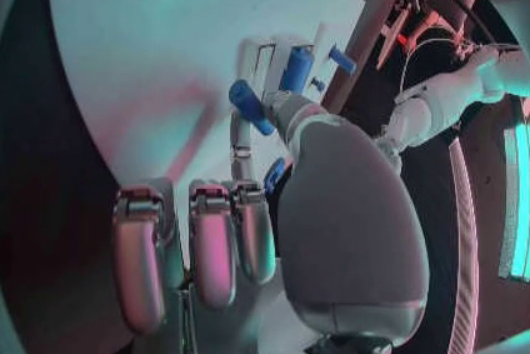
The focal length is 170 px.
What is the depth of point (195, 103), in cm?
11.1
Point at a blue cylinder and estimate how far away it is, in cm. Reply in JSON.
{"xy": [300, 60], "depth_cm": 13.6}
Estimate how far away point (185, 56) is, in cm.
8.6
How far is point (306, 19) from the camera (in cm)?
15.1
